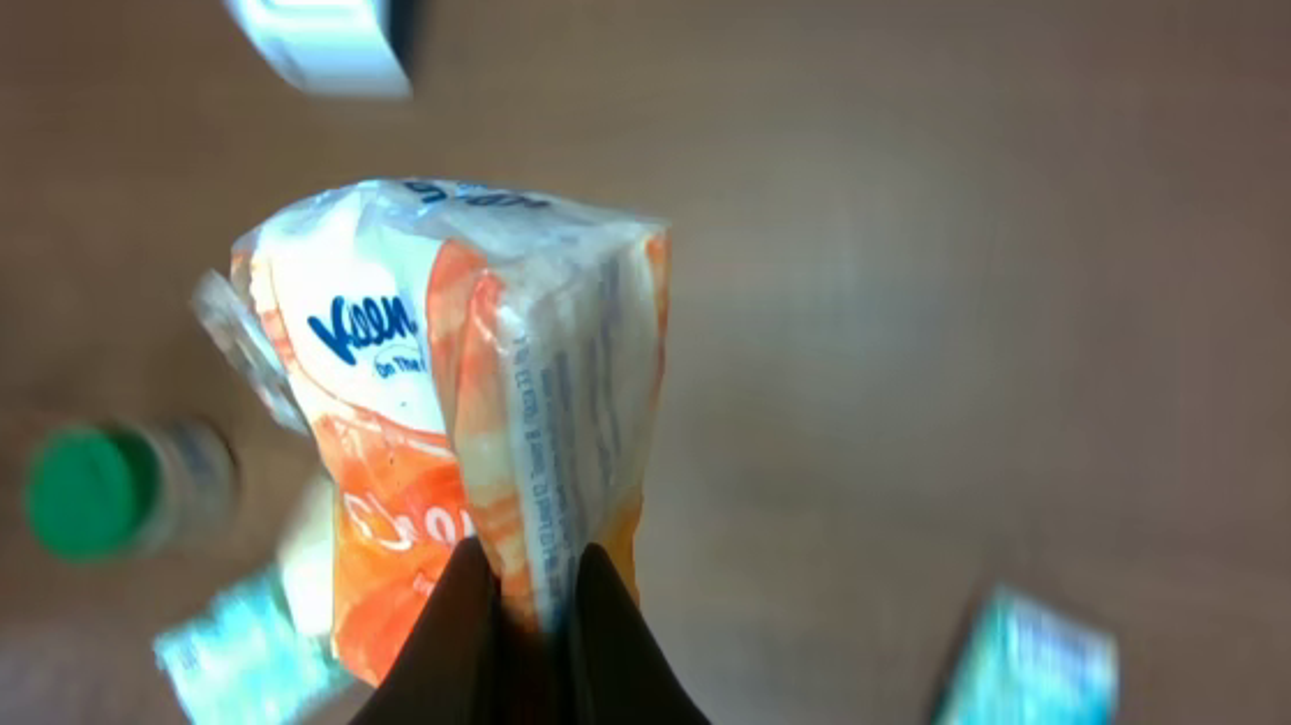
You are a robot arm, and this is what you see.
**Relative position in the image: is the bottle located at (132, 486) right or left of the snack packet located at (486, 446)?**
left

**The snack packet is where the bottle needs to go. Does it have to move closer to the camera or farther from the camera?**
closer

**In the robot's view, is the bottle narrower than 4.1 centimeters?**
no

